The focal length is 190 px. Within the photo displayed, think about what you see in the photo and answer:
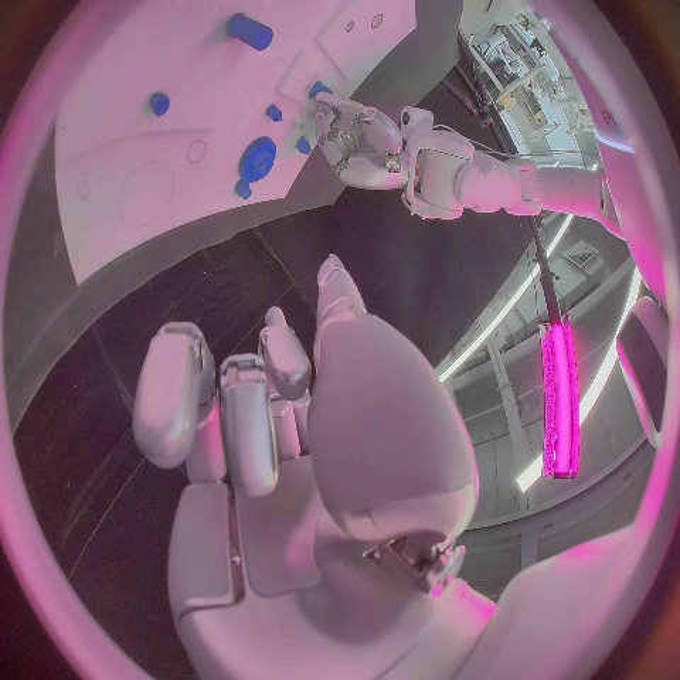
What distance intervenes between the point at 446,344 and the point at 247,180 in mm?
1303

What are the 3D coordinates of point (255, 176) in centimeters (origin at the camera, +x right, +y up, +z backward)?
(-11.1, 18.7, -22.1)

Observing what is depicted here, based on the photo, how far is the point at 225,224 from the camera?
278 mm

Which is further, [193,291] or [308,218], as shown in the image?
[308,218]

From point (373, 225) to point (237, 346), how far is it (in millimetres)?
813

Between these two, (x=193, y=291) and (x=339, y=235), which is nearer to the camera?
(x=193, y=291)

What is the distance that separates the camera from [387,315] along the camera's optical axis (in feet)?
3.634

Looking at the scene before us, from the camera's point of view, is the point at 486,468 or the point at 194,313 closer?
the point at 194,313

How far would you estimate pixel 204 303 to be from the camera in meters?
0.688

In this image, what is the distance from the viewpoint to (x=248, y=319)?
0.803 m

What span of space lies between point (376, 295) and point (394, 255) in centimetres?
21.0

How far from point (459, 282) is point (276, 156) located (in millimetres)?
1146

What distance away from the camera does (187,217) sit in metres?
0.186

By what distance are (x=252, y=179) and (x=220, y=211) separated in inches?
2.63

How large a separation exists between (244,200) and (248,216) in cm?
5.4

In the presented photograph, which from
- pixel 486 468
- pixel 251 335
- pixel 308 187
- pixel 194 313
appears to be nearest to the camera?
pixel 308 187

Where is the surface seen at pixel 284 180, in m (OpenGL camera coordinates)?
(-0.099, 0.256, -0.325)

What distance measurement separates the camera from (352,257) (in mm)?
1008

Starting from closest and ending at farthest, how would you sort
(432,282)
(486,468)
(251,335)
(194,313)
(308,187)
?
1. (308,187)
2. (194,313)
3. (251,335)
4. (432,282)
5. (486,468)

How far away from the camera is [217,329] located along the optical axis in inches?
27.73

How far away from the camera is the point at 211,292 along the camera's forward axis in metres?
0.715

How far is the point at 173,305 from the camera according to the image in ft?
1.989

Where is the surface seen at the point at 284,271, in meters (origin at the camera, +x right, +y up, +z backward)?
(-0.269, 0.300, -0.994)
